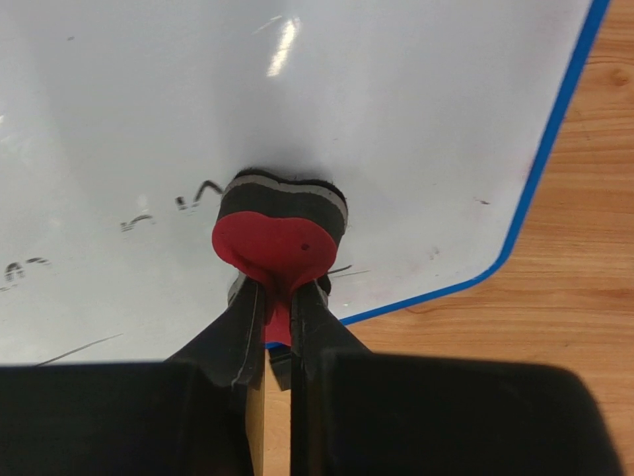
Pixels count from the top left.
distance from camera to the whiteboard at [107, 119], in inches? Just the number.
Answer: 4.2
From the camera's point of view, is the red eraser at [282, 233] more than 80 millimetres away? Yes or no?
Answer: yes
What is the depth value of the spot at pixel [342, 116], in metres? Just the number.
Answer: 0.119
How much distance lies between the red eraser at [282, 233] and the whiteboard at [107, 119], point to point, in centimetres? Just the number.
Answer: 5.5
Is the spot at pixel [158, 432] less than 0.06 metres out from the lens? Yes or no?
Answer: yes
